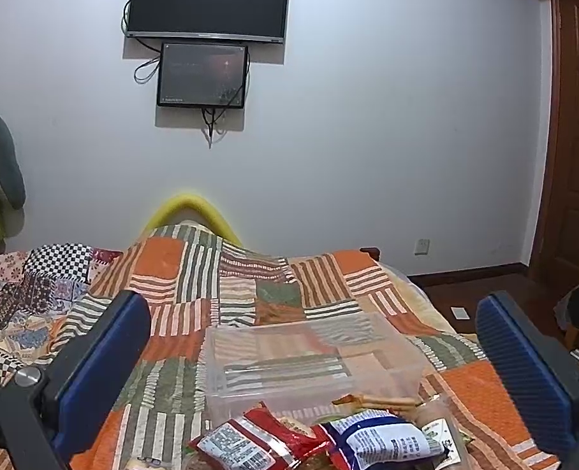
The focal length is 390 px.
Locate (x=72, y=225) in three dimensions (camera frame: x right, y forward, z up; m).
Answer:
(-1.071, 1.724, 0.017)

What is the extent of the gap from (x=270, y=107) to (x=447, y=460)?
1684 mm

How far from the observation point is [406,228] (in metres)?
2.099

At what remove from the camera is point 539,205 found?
7.112 feet

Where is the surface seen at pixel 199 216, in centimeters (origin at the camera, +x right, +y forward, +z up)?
(-42.8, 182.8, 8.3)

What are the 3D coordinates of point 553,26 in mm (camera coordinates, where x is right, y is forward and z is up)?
(1682, 1808, 1280)

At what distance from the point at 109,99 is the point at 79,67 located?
0.228m

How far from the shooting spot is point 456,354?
53.8 cm

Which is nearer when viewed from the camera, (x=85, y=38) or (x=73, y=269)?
(x=73, y=269)

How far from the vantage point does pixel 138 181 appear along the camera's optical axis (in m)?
1.740

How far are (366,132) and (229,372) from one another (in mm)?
1587

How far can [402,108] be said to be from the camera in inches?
74.17

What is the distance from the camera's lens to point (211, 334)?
0.683m

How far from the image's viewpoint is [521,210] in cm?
225.1

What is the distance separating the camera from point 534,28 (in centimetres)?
189.3

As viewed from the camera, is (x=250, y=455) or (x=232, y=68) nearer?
(x=250, y=455)

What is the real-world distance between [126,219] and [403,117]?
1486 millimetres

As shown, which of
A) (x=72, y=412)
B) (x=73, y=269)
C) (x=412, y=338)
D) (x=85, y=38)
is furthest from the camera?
(x=85, y=38)

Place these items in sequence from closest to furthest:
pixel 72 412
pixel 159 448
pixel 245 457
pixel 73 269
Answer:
pixel 72 412
pixel 245 457
pixel 159 448
pixel 73 269

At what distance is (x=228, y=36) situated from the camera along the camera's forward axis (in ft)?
5.108

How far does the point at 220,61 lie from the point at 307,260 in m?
1.020

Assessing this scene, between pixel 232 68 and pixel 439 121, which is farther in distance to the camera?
pixel 439 121

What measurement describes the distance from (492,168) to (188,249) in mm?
1878
